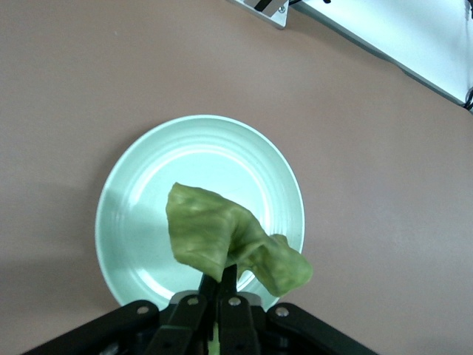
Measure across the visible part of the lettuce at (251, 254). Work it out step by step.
Real span ≈ 8.8 cm
Edges: (166, 211), (305, 282)
Apparent span = √((305 − 166)² + (282 − 211)²) = 156 px
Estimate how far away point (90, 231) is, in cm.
23.0
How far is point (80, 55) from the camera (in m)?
0.238
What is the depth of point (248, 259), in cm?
16.0
